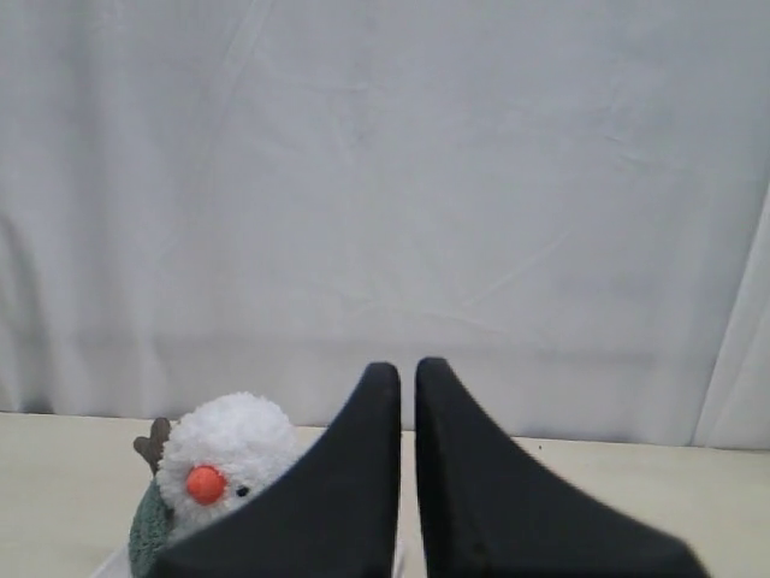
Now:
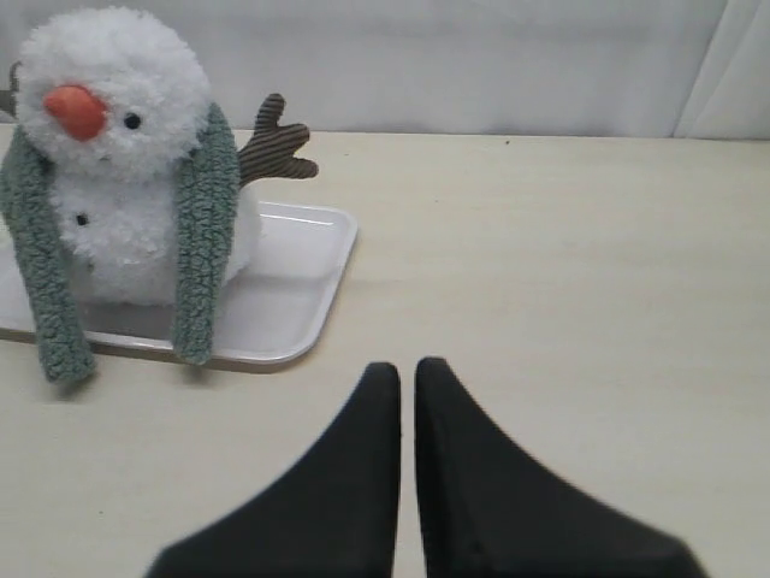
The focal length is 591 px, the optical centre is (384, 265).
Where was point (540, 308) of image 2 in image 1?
out of view
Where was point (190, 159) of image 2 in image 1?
hidden
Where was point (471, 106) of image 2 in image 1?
[505, 412]
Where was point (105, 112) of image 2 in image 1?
[225, 486]
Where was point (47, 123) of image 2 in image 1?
[181, 491]
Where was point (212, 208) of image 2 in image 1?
hidden
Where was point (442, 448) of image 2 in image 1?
on the gripper
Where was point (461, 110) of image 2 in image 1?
[497, 414]
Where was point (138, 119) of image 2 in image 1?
[247, 489]
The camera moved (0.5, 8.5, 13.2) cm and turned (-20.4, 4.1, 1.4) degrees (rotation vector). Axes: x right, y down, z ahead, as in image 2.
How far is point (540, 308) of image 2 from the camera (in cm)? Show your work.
Match in image 1: out of view, so can't triangulate
Estimated depth ≈ 43.4 cm
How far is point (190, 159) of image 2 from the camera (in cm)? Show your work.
Match in image 1: hidden, so can't triangulate
Estimated depth ≈ 35.7 cm
